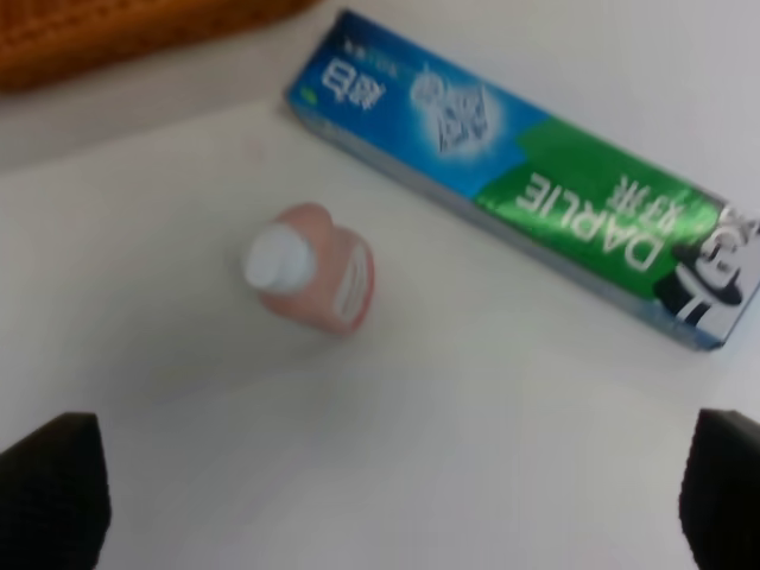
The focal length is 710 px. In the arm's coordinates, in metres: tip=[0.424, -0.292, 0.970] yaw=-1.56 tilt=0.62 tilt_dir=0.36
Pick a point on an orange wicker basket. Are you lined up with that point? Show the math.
Orange wicker basket: pixel (54, 40)
Going straight down, the gripper lands at: (506, 440)
Gap right in the picture ≈ -0.191 m
Gap up in the picture ≈ 0.185 m
Picture right, in the arm's axes = (cos(yaw), sin(yaw)) = (cos(-1.56), sin(-1.56)) = (0.011, -1.000)
Picture up, in the arm's axes = (-sin(yaw), cos(yaw)) = (1.000, 0.011)
Move = gap right · picture right + gap up · picture up = -0.191 · (0.011, -1.000) + 0.185 · (1.000, 0.011) = (0.183, 0.193) m
New position = tip + move = (0.424, -0.292) + (0.183, 0.193) = (0.607, -0.099) m
Distance to move = √(0.183² + 0.193²) = 0.266 m
Lined up (within 0.02 m)? 0.266 ≥ 0.02, so no
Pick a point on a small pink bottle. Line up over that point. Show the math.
Small pink bottle: pixel (310, 267)
Going straight down, the gripper lands at: (506, 440)
Gap right in the picture ≈ -0.067 m
Gap up in the picture ≈ 0.071 m
Picture right, in the arm's axes = (cos(yaw), sin(yaw)) = (cos(-1.56), sin(-1.56)) = (0.011, -1.000)
Picture up, in the arm's axes = (-sin(yaw), cos(yaw)) = (1.000, 0.011)
Move = gap right · picture right + gap up · picture up = -0.067 · (0.011, -1.000) + 0.071 · (1.000, 0.011) = (0.070, 0.068) m
New position = tip + move = (0.424, -0.292) + (0.070, 0.068) = (0.494, -0.224) m
Distance to move = √(0.070² + 0.068²) = 0.098 m
Lined up already (within 0.02 m)? 0.098 ≥ 0.02, so no
